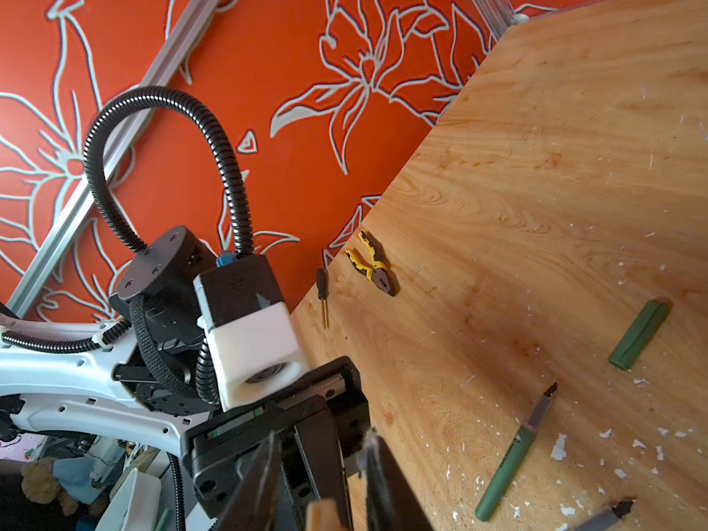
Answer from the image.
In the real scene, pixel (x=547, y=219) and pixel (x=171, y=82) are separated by 58 centimeters, point to point.
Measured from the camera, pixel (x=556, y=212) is 39 centimeters away.
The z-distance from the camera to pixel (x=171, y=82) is 52 centimeters.
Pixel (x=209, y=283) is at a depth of 13 centimeters.
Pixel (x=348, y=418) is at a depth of 20 centimeters.
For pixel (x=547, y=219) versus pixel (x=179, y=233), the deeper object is pixel (x=547, y=219).
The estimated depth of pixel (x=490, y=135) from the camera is 54 centimeters.
